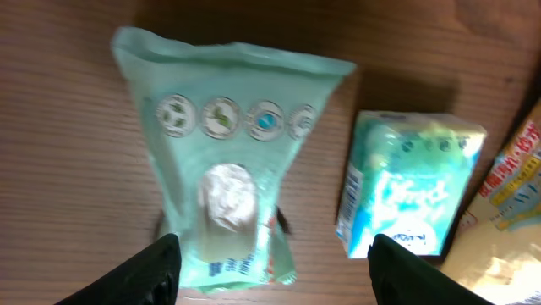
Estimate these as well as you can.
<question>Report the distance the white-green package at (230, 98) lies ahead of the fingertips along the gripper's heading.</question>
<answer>2.2 centimetres</answer>
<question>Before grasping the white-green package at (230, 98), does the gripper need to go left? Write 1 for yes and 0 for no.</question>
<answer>1</answer>
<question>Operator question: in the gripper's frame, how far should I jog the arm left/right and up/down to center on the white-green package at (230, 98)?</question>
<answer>left by 1.4 centimetres, then up by 4.7 centimetres</answer>
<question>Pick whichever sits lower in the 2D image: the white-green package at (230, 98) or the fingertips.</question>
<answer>the fingertips</answer>
